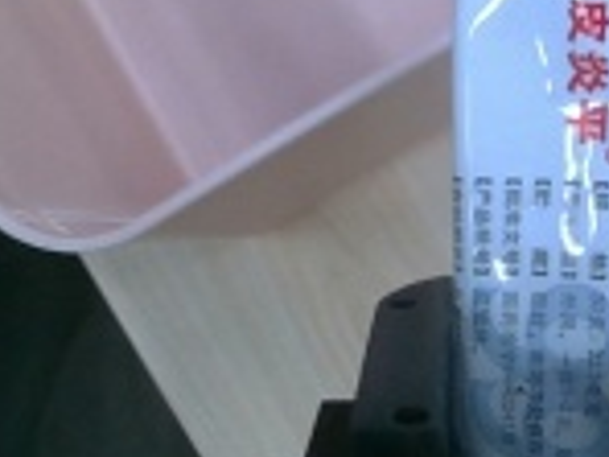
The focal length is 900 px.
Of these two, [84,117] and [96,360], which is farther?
[96,360]

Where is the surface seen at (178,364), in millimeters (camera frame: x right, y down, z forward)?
(-42, 47, 315)

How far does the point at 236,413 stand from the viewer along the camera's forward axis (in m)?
0.311

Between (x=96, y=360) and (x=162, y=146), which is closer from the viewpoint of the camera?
(x=162, y=146)

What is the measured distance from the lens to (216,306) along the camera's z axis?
31.3 cm

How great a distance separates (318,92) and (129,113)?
63 mm

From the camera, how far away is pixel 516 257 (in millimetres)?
91

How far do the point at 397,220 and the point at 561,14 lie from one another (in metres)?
0.214

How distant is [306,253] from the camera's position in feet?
1.006

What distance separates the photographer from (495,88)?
9.0 centimetres

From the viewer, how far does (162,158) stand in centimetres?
31.6

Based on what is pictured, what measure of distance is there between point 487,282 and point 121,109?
0.783 ft

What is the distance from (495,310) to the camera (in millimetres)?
92

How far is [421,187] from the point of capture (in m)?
0.298

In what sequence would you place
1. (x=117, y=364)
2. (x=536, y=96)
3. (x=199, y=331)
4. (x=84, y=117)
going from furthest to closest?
(x=117, y=364) → (x=199, y=331) → (x=84, y=117) → (x=536, y=96)

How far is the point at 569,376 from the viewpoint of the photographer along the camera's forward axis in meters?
0.090

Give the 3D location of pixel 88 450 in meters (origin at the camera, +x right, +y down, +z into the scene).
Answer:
(-0.085, 0.089, 0.372)

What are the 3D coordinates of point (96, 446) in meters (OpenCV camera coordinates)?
(-0.081, 0.088, 0.371)

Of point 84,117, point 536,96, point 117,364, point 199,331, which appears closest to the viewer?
point 536,96

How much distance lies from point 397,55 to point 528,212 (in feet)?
0.722

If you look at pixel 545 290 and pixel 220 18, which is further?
pixel 220 18

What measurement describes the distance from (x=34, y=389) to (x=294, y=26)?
18.1cm

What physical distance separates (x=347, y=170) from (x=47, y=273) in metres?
0.166
